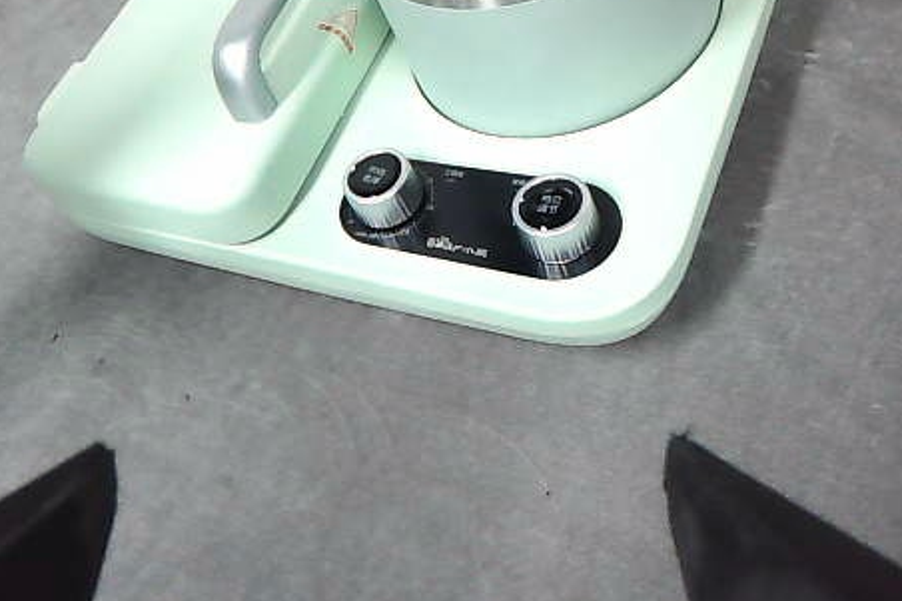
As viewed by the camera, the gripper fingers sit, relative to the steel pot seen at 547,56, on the left.
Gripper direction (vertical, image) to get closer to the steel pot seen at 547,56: up.
